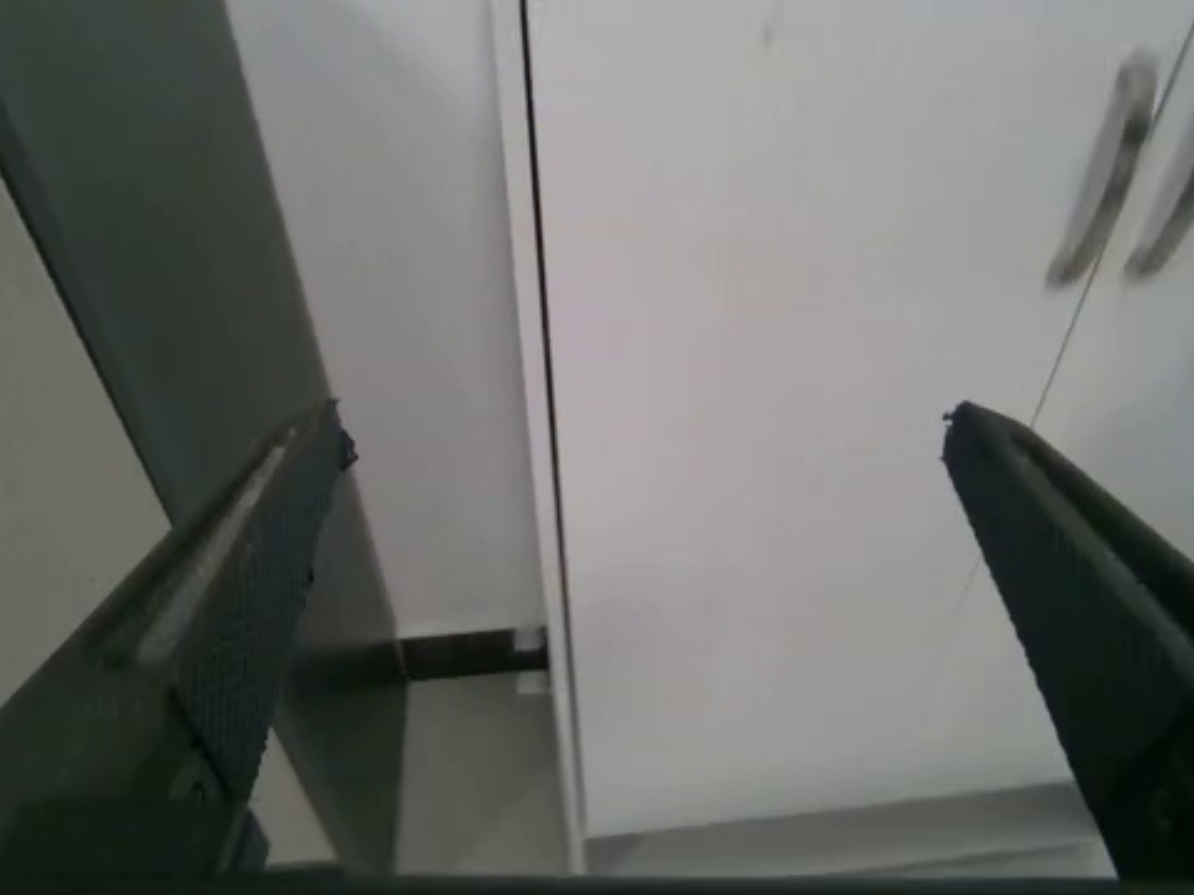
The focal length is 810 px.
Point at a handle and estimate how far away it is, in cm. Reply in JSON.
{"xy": [1125, 125], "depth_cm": 29.5}
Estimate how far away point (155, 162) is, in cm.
35.2
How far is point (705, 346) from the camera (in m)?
0.339
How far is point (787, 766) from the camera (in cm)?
54.9
